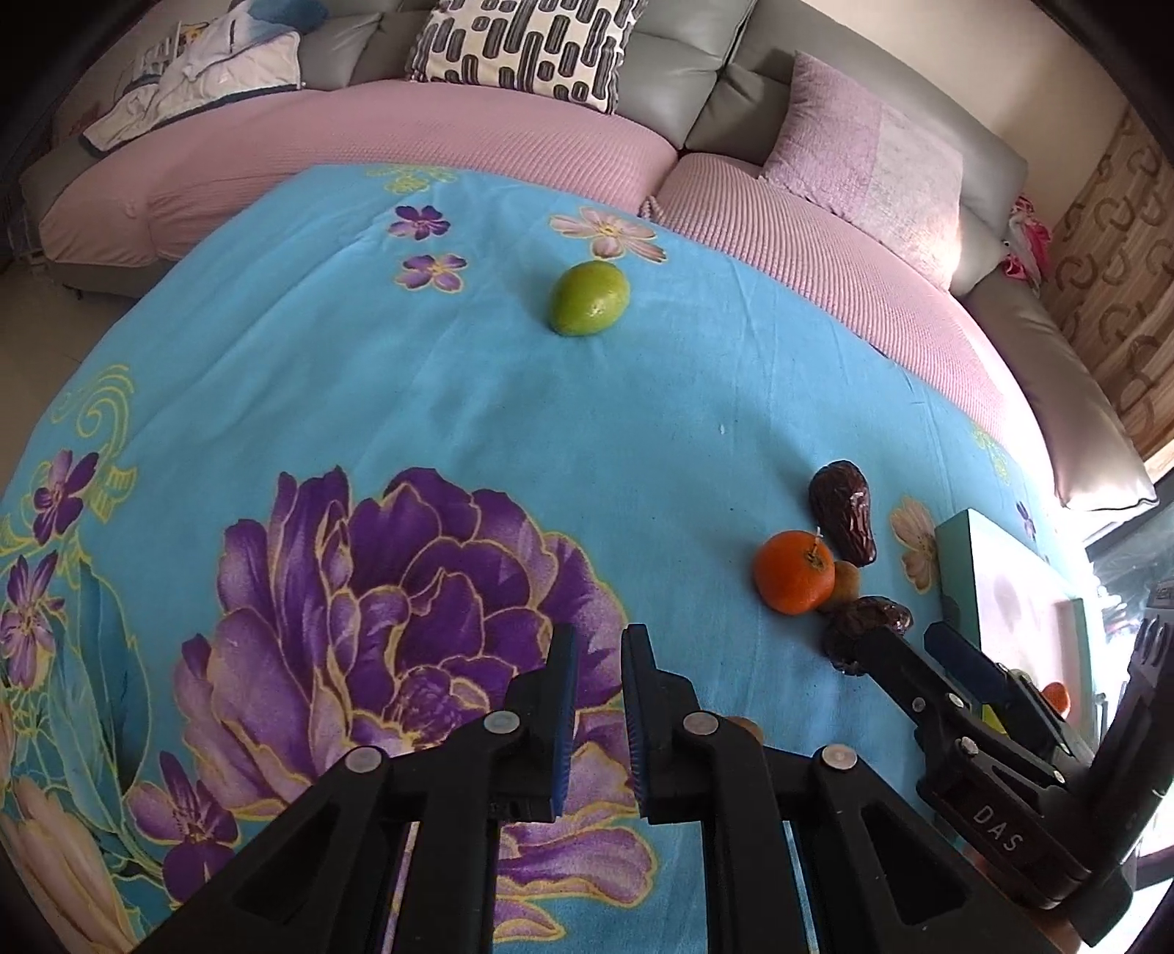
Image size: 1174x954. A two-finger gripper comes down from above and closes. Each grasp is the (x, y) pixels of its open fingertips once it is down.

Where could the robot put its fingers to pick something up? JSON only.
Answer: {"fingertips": [[558, 269], [624, 346]]}

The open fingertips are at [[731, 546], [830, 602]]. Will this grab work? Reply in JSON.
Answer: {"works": false, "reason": "blocked"}

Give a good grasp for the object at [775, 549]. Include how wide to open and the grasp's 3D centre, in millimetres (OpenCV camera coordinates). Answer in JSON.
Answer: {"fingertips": [[754, 642], [809, 528]], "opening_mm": 69, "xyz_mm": [82, 27, 180]}

